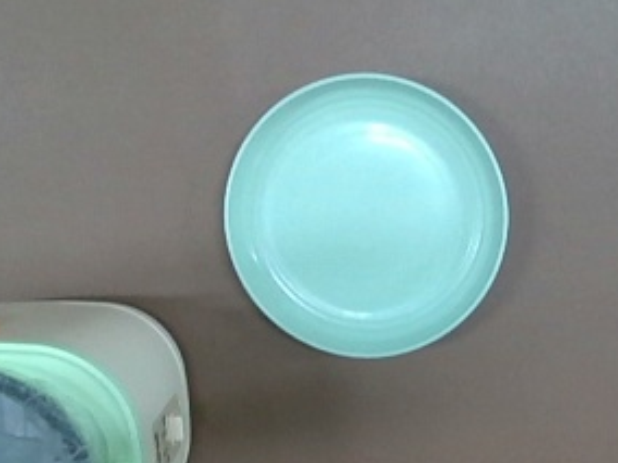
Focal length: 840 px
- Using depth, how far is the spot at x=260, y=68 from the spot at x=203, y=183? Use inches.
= 3.6
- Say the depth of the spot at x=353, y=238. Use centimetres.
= 61.7
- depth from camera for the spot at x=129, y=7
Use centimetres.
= 62.2
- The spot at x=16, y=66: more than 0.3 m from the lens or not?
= Yes.
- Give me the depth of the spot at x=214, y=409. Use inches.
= 25.8
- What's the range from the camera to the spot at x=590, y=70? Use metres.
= 0.588
